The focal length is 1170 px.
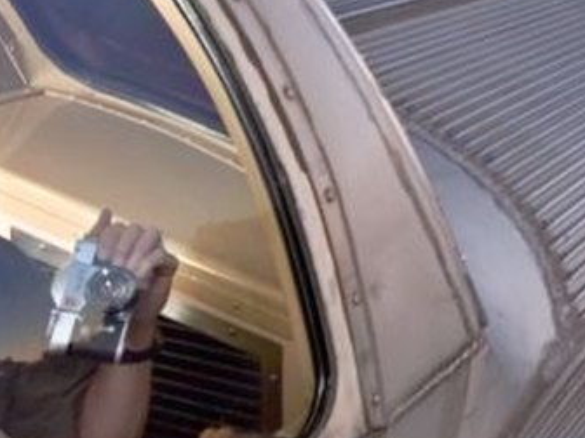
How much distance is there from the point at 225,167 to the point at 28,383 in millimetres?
348

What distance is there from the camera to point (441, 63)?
8.10 feet

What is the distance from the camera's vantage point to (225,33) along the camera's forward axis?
1.55m

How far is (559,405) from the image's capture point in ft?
6.42

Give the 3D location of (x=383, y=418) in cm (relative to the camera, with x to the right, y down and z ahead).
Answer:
(12, 26, 156)

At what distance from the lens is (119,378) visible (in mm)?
1476

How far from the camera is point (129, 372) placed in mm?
1486

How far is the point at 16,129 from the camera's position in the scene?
1.52 metres

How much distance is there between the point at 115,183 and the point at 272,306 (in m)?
0.25

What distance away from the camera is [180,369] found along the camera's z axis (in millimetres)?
1544

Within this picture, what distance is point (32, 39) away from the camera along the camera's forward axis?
5.25ft

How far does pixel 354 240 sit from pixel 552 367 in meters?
0.53

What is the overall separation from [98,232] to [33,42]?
0.96 ft

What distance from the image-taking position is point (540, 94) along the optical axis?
8.19 feet

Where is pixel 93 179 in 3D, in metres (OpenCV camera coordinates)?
(-0.23, -0.05, 1.52)

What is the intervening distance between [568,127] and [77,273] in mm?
1289

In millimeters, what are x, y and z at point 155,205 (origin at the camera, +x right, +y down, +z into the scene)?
(-156, -19, 1518)
